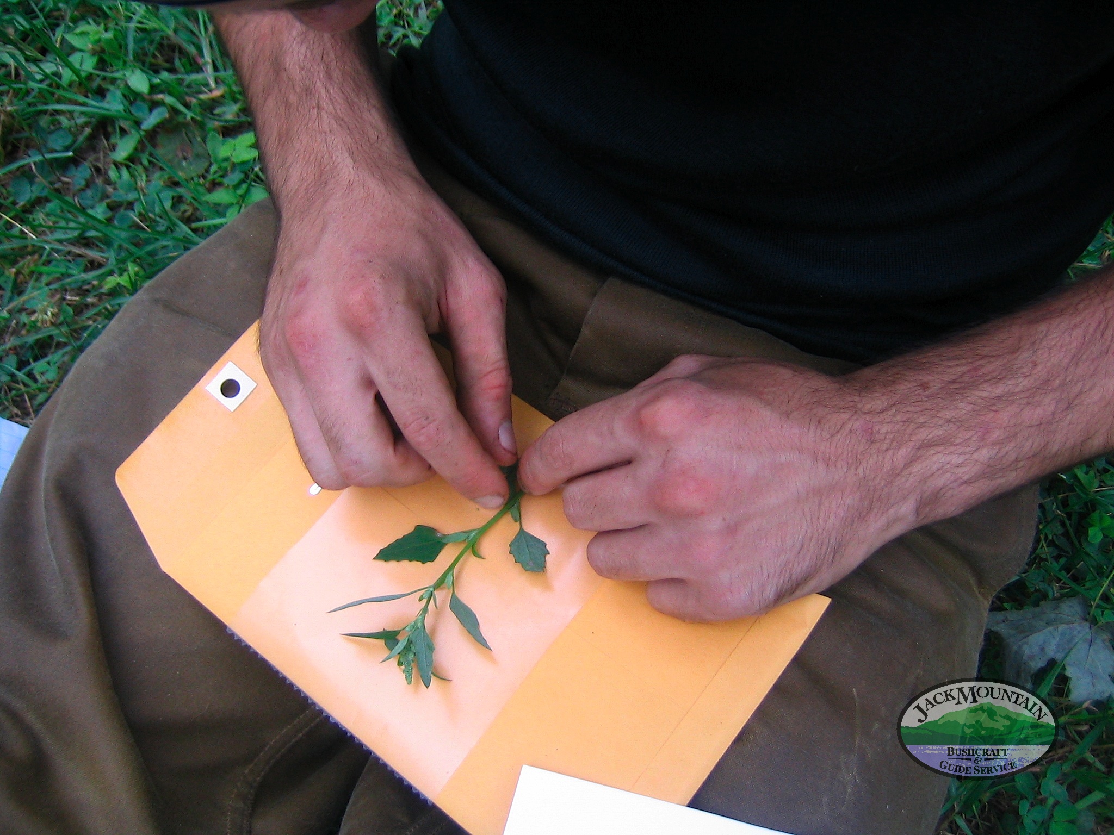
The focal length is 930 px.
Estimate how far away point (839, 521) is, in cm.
34.7
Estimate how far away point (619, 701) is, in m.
0.36
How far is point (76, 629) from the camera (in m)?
0.38
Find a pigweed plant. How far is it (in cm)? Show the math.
Position in the image: (428, 551)
Edges: (383, 658), (524, 493)
Span in pixels = √((524 − 383)² + (658 − 493)²) = 217 px
True span ≈ 8.5 cm
Depth = focal length × true span ÷ span in pixels = 930 × 8.5 ÷ 217 = 36.4 cm
